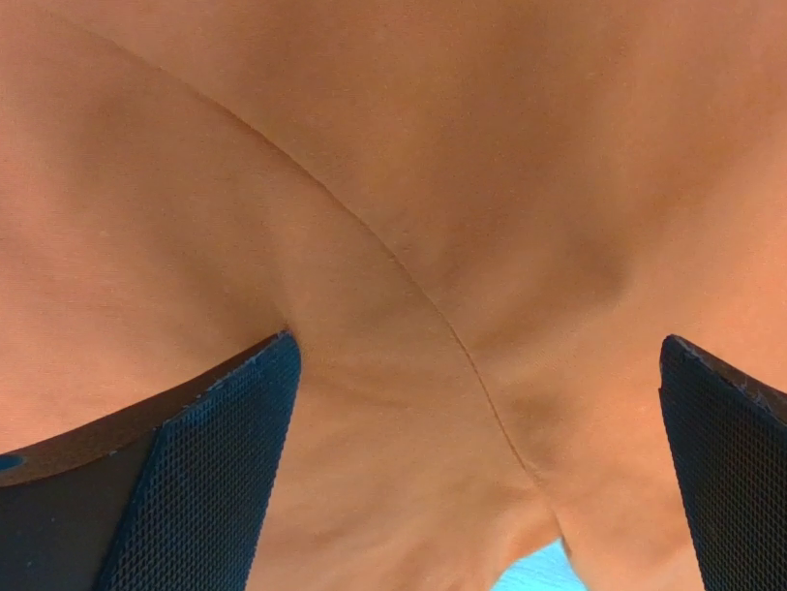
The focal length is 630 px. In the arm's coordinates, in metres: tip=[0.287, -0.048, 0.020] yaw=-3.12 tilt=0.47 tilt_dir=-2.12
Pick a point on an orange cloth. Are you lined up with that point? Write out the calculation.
Orange cloth: at (491, 145)
Going straight down, the gripper lands at: (462, 317)
Error right in the image ~ 0.006 m
Error up in the image ~ 0.046 m
Image right, in the arm's axes = (cos(yaw), sin(yaw)) = (cos(-3.12), sin(-3.12)) = (-1.000, -0.022)
Image up, in the arm's axes = (-sin(yaw), cos(yaw)) = (0.022, -1.000)
Move = error right * image right + error up * image up = 0.006 * (-1.000, -0.022) + 0.046 * (0.022, -1.000) = (-0.005, -0.046) m
Target = tip + move = (0.287, -0.048) + (-0.005, -0.046) = (0.282, -0.094) m
Distance to move = sqrt((-0.005)**2 + (-0.046)**2) = 0.046 m
Lined up (within 0.02 m)? 0.046 >= 0.02, so no
